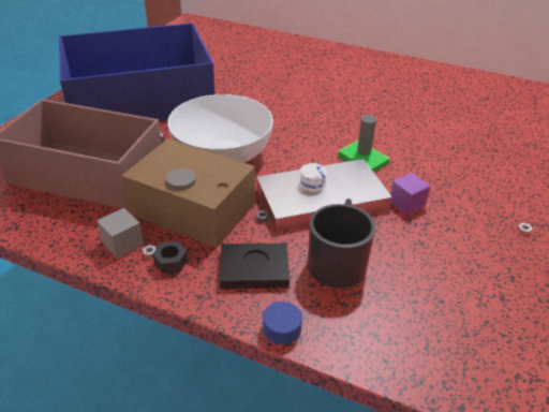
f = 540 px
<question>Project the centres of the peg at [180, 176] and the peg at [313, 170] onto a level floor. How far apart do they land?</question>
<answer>19.4 cm</answer>
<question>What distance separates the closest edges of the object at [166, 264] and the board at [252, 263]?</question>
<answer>4.4 cm</answer>
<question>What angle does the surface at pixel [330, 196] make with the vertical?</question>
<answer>90°</answer>
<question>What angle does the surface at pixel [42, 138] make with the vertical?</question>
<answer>0°</answer>
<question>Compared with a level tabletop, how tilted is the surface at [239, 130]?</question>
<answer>39°</answer>
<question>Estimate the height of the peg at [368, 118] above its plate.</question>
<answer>6.3 cm</answer>
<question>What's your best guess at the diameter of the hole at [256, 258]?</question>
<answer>3.4 cm</answer>
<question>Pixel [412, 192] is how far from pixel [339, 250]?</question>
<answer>19.5 cm</answer>
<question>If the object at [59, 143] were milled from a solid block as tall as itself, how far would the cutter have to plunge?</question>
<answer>7.9 cm</answer>
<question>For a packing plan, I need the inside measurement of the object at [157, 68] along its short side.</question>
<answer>18.7 cm</answer>
